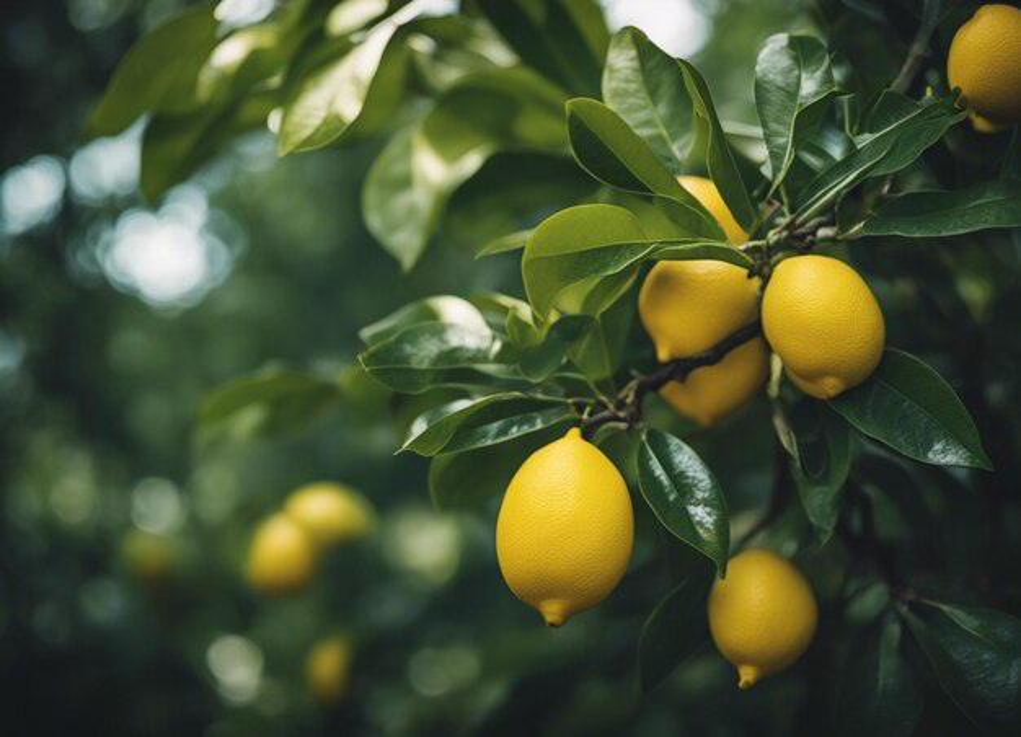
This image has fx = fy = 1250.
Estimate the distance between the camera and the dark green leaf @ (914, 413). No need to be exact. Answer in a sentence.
The z-distance from the camera to the dark green leaf @ (914, 413) is 55 centimetres.

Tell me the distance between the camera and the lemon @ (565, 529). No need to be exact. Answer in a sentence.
Looking through the camera, the lemon @ (565, 529) is about 53 centimetres away.

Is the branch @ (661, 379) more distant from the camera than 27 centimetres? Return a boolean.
true

